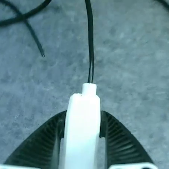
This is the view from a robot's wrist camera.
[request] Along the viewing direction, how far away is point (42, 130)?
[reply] 0.104 metres
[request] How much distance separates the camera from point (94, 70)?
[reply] 0.197 metres
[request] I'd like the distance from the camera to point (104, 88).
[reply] 0.198 metres
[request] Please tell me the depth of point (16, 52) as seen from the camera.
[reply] 0.201 metres
